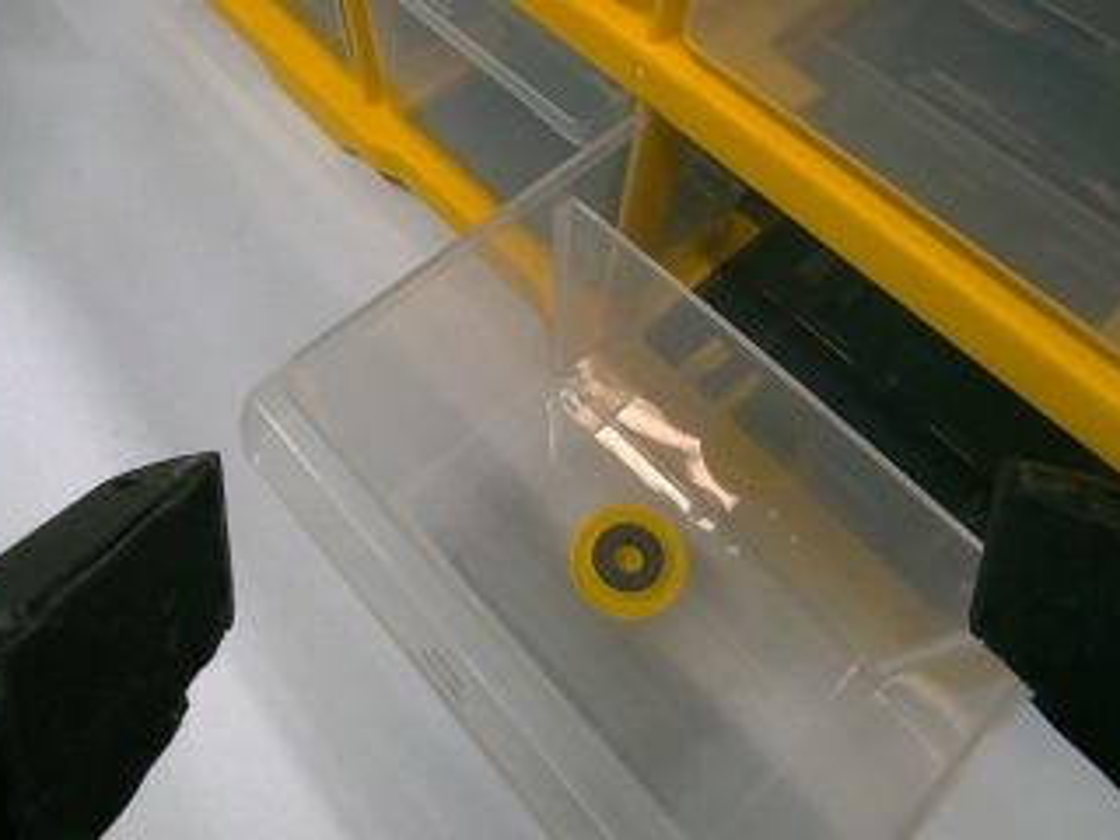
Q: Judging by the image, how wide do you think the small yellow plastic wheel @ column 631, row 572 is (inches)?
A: about 1.1 in
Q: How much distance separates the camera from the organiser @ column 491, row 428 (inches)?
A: about 9.4 in
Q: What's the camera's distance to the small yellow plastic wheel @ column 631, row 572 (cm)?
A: about 18.9 cm
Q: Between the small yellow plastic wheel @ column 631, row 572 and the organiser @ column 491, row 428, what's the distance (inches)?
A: about 2.8 in
